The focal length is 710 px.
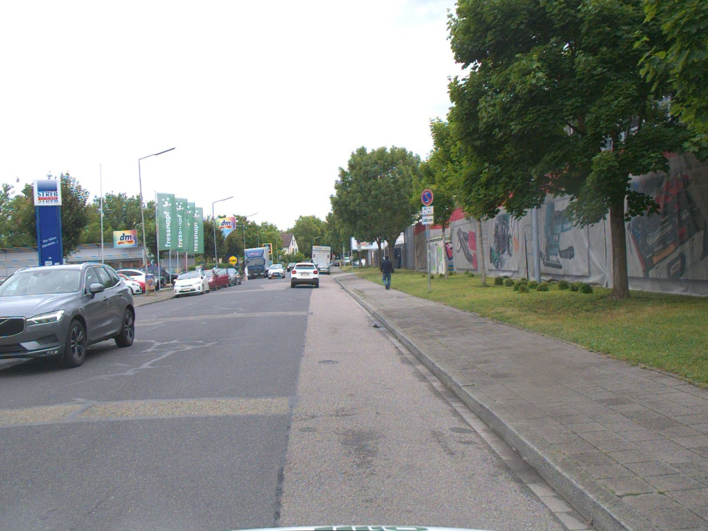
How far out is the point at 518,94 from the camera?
48.3ft

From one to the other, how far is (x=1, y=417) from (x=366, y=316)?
14.0m

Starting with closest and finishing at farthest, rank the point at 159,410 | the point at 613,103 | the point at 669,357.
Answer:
the point at 159,410 < the point at 669,357 < the point at 613,103

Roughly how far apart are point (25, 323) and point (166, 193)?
42.4 m

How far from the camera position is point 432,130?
28615mm

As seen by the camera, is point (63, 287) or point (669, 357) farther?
point (63, 287)

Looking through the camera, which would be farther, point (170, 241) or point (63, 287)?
point (170, 241)

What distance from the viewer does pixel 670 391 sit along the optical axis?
709 cm

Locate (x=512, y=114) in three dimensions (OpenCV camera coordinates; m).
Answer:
(3.28, -2.98, 14.87)

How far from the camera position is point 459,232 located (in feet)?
147

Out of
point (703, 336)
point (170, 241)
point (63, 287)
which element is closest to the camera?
point (703, 336)

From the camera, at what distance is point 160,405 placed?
25.3 feet

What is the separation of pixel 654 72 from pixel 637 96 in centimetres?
637

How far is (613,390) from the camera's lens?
23.9 feet

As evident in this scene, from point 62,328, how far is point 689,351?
8858 millimetres

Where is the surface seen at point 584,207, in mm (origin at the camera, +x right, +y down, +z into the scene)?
(4560, -1092, 14276)

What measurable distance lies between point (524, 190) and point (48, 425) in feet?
38.8

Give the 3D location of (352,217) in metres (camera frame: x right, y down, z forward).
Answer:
(-0.17, -3.80, 59.11)

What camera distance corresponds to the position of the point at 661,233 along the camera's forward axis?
1886cm

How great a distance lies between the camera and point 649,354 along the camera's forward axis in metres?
8.95

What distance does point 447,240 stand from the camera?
51.6 metres

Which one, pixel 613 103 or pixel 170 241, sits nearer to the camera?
pixel 613 103

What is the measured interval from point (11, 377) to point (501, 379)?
6.95 metres
